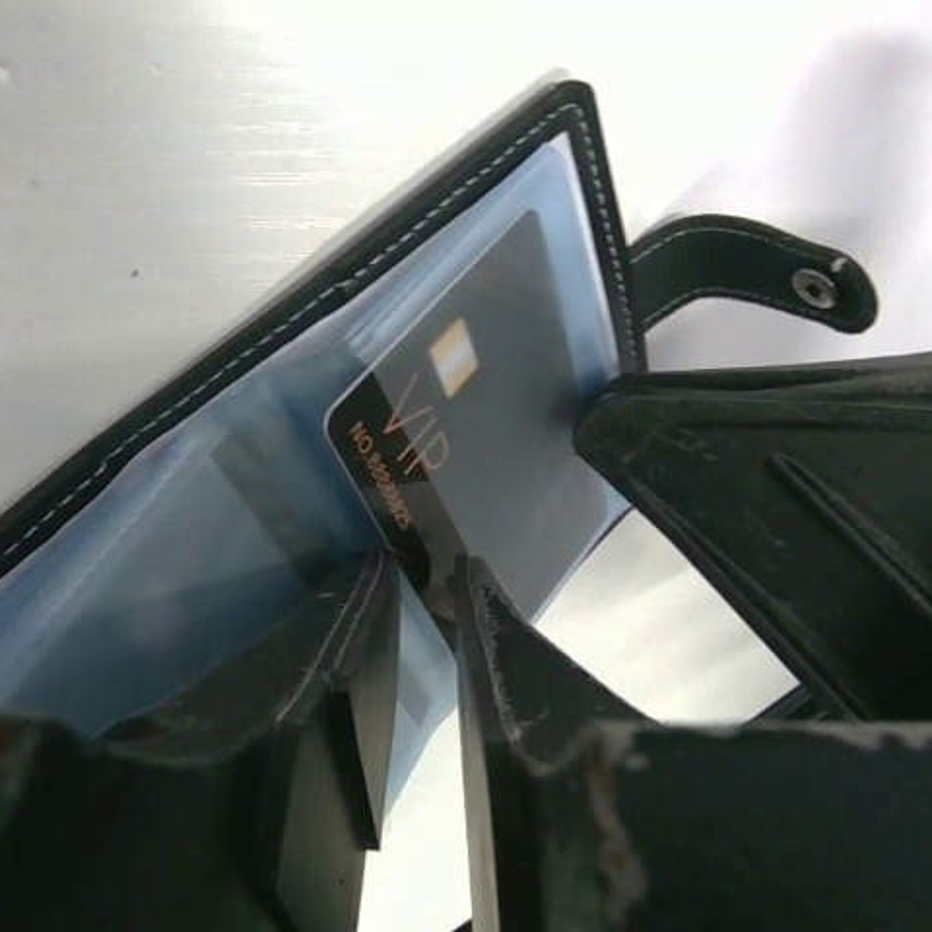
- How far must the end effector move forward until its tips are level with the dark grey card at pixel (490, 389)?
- 23 millimeters
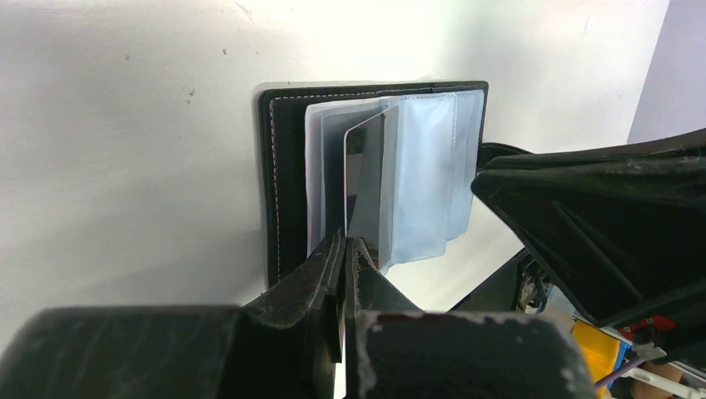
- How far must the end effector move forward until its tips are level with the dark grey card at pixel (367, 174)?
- 36 millimeters
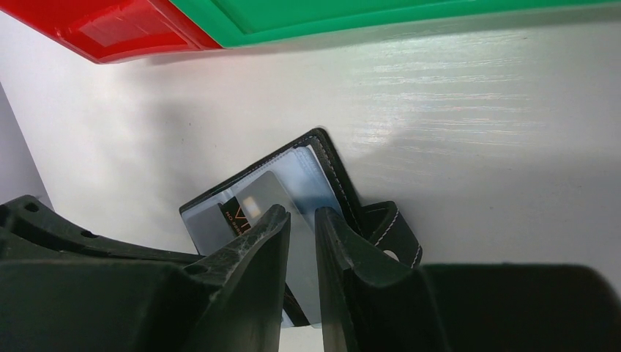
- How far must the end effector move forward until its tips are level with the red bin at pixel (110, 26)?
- 64 millimeters
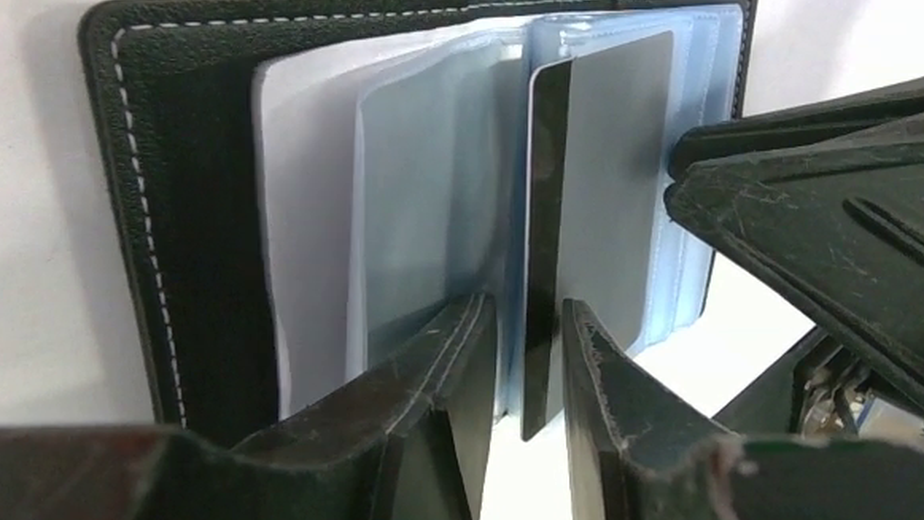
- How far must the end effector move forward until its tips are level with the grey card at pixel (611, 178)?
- 28 millimeters
